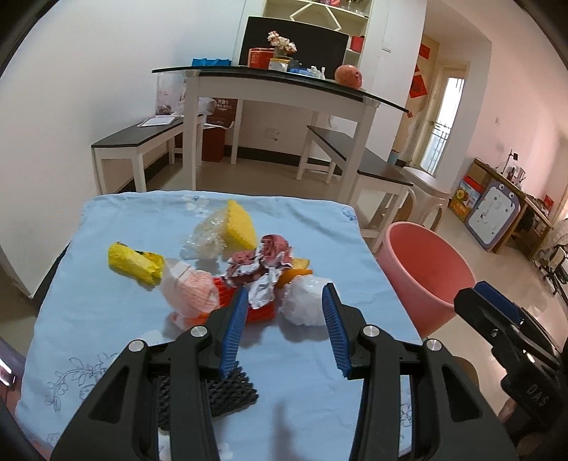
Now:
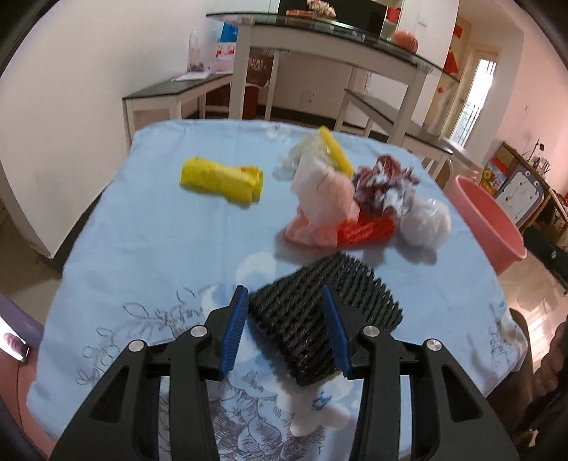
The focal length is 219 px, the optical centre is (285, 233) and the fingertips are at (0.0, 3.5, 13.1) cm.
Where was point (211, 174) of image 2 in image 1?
[125, 261]
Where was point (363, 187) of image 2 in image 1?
[231, 277]
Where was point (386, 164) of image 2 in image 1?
[266, 247]
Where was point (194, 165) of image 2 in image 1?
[115, 251]
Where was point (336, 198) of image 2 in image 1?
[188, 299]
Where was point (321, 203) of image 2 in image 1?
[181, 302]
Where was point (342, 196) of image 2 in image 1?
[192, 298]
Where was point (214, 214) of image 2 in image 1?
[127, 294]
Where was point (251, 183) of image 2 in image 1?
[150, 271]
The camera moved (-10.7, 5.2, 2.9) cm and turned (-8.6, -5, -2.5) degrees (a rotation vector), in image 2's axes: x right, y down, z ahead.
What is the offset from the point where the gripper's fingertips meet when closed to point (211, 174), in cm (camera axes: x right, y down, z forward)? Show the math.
In image 1: (125, 261)
Lens distortion: too large to triangulate
Depth ≈ 21.1 cm
Right of the camera ≈ -7.5 cm
Down from the camera ≈ -6.1 cm
From the fingertips = (right, down, depth) - fingertips = (-7.5, -6.1, 21.1) - (0.0, 3.5, 13.1) = (-7.5, -9.6, 8.0) cm
Between the fingers? no
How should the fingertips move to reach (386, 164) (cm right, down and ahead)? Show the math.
In image 1: (266, 247)
Lens distortion: too large to triangulate
Depth ≈ 20.6 cm
Right of the camera ≈ 10.8 cm
Down from the camera ≈ -7.3 cm
From the fingertips = (right, down, depth) - fingertips = (10.8, -7.3, 20.6) - (0.0, 3.5, 13.1) = (10.8, -10.8, 7.5) cm
Between the fingers? no
